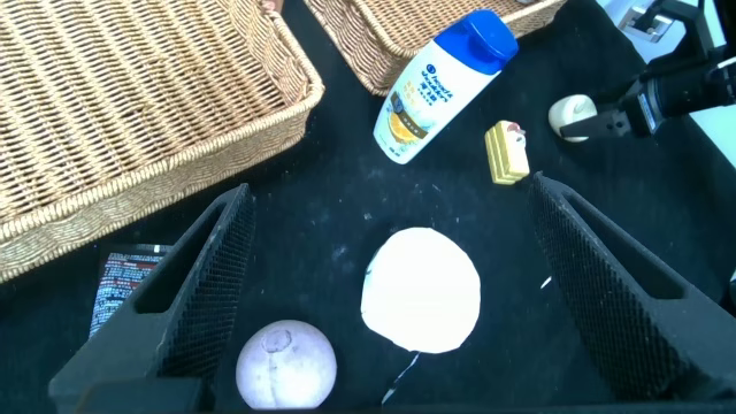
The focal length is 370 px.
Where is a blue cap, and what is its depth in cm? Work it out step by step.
Location: (478, 40)
Edge pixels: (457, 20), (503, 66)
Span in pixels = sqrt((503 - 457)^2 + (66 - 20)^2) = 65 px
True span: about 4.7 cm
Depth = focal length * true span / span in pixels = 370 * 4.7 / 65 = 26.8 cm
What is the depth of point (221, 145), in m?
0.260
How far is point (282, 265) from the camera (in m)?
0.313
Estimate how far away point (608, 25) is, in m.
0.641
